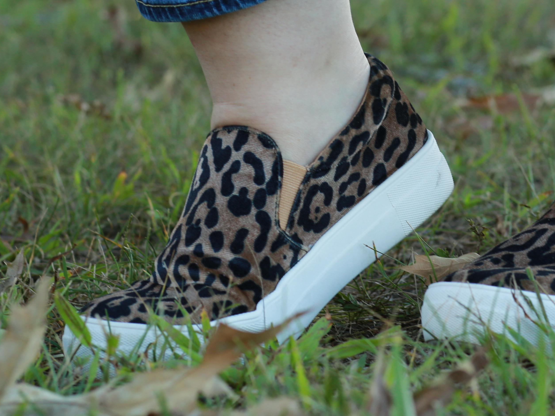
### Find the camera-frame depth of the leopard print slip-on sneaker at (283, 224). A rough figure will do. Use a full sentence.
In this image, the depth of the leopard print slip-on sneaker at (283, 224) is roughly 0.76 m.

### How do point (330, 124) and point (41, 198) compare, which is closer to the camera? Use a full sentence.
Of the two, point (330, 124) and point (41, 198), the one nearest the camera is point (330, 124).

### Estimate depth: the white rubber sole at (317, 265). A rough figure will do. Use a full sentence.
Seen from the camera, the white rubber sole at (317, 265) lies at a depth of 0.77 m.

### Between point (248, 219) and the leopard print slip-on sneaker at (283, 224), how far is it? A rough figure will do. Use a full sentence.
A straight line from the leopard print slip-on sneaker at (283, 224) to point (248, 219) would be 0.02 m long.

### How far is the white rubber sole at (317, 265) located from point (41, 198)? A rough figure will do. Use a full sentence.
The white rubber sole at (317, 265) and point (41, 198) sit about 0.28 m from each other.

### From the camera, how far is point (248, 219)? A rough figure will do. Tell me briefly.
The camera is separated from point (248, 219) by 0.76 m.

